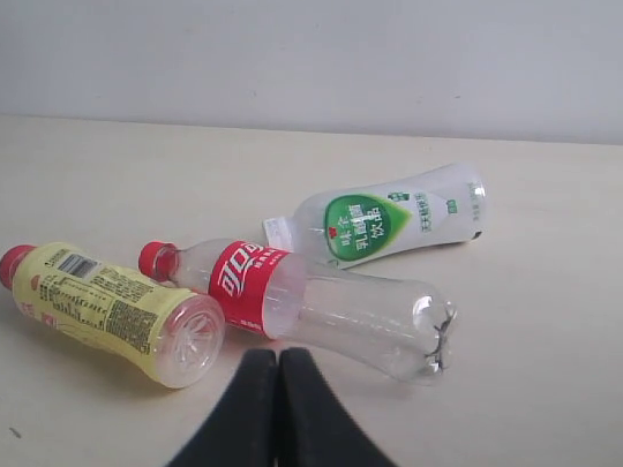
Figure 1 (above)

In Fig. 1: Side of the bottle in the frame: left.
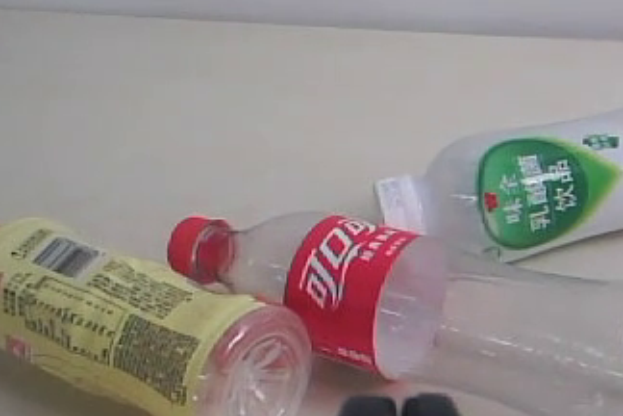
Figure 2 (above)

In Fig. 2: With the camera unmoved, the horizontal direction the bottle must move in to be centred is right.
